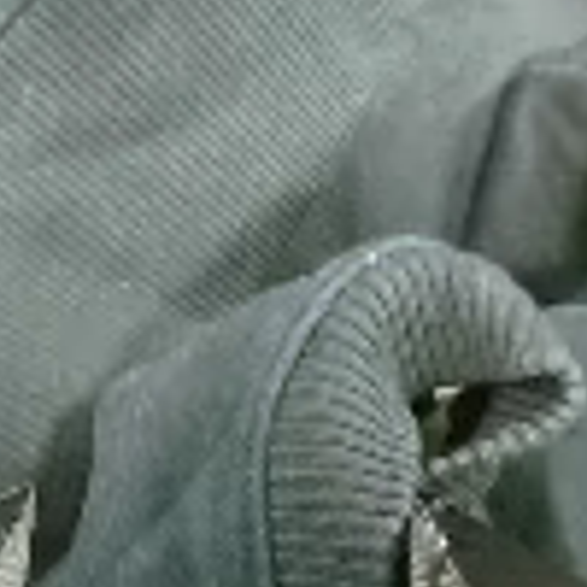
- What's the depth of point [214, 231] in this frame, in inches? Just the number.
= 9.0
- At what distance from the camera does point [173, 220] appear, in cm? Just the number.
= 22.4
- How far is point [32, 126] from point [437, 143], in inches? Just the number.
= 2.9
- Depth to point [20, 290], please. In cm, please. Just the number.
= 21.2
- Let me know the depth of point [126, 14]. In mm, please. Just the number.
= 219
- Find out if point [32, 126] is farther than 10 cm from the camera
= Yes
